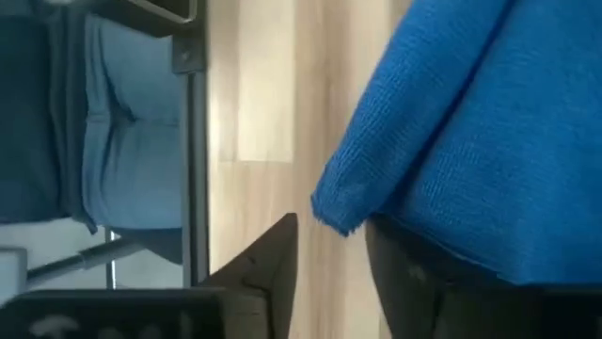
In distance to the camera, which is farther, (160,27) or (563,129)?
(160,27)

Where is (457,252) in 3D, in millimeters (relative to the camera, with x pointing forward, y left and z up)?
(92, -47, -25)

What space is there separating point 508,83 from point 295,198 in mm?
93

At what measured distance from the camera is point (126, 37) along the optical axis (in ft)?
1.384

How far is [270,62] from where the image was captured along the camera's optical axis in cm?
14.8

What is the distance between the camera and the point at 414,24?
0.294 feet

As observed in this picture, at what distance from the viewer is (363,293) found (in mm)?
130

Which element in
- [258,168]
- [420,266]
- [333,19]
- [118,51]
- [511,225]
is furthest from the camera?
[118,51]

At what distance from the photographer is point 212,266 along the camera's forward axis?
17.1cm

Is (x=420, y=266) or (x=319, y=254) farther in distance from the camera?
(x=319, y=254)

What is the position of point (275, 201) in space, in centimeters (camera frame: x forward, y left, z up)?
(15.0, 1.4, -1.5)

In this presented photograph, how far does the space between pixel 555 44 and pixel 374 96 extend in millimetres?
53

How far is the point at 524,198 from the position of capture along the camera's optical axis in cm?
8.8

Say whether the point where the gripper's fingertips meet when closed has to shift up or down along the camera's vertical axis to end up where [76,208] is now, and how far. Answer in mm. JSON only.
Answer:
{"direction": "down", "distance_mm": 39}

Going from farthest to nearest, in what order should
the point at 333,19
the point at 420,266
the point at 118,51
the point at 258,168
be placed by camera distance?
the point at 118,51 > the point at 258,168 > the point at 333,19 > the point at 420,266

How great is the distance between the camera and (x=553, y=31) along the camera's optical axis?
0.087 metres

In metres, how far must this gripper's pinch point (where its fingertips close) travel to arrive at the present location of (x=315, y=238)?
0.034

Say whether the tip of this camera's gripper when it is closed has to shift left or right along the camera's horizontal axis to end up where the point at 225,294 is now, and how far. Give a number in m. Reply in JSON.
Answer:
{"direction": "left", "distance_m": 0.020}

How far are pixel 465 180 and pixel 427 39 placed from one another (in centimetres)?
4.3

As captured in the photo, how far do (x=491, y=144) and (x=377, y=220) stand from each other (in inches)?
1.61

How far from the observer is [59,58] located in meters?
0.428

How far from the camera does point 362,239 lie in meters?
0.130

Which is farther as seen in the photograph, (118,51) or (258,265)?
(118,51)

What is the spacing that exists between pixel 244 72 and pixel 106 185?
0.400m

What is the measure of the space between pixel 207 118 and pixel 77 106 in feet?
1.231

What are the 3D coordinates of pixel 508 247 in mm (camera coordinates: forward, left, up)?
(88, -60, -22)

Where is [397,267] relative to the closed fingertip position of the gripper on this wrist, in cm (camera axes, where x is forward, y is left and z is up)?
(-3.1, -1.4, -0.6)
